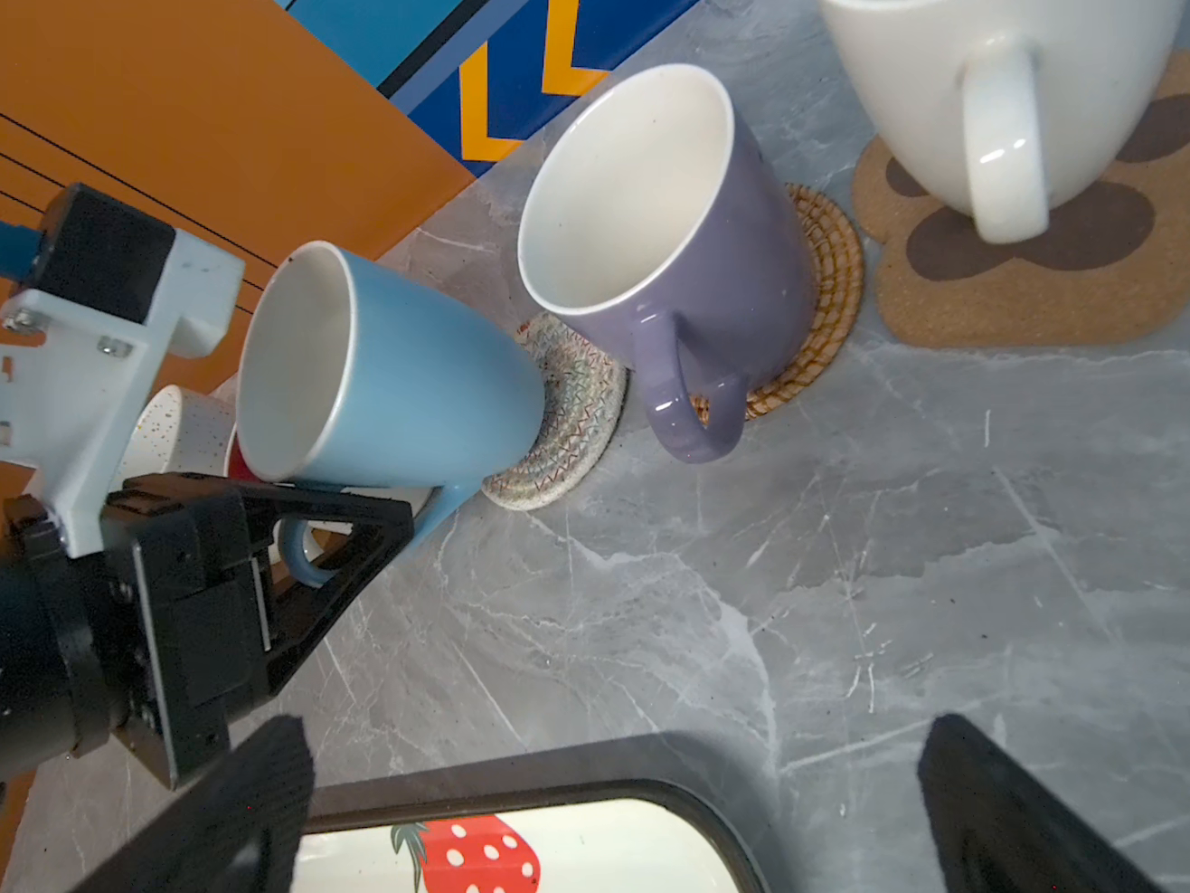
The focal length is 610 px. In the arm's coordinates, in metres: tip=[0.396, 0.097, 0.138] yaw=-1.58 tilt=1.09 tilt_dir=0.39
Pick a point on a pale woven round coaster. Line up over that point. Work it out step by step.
Pale woven round coaster: at (573, 436)
Where the gripper would land: (862, 743)
Gap right in the picture ≈ -0.111 m
Gap up in the picture ≈ 0.123 m
Picture right, in the arm's axes = (cos(yaw), sin(yaw)) = (cos(-1.58), sin(-1.58)) = (-0.009, -1.000)
Picture up, in the arm's axes = (-sin(yaw), cos(yaw)) = (1.000, -0.009)
Move = gap right × picture right + gap up × picture up = -0.111 × (-0.009, -1.000) + 0.123 × (1.000, -0.009) = (0.124, 0.110) m
New position = tip + move = (0.396, 0.097) + (0.124, 0.110) = (0.520, 0.207) m
Distance to move = √(0.124² + 0.110²) = 0.166 m
Lined up before moving (within 0.02 m)? 0.166 ≥ 0.02, so no
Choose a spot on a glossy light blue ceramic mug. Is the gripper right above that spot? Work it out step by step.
Glossy light blue ceramic mug: at (388, 373)
Where the gripper would land: (862, 743)
Gap right in the picture ≈ -0.109 m
Gap up in the picture ≈ 0.108 m
Picture right, in the arm's axes = (cos(yaw), sin(yaw)) = (cos(-1.58), sin(-1.58)) = (-0.009, -1.000)
Picture up, in the arm's axes = (-sin(yaw), cos(yaw)) = (1.000, -0.009)
Move = gap right × picture right + gap up × picture up = -0.109 × (-0.009, -1.000) + 0.108 × (1.000, -0.009) = (0.109, 0.108) m
New position = tip + move = (0.396, 0.097) + (0.109, 0.108) = (0.505, 0.205) m
Distance to move = √(0.109² + 0.108²) = 0.153 m
Lined up (within 0.02 m)? 0.153 ≥ 0.02, so no
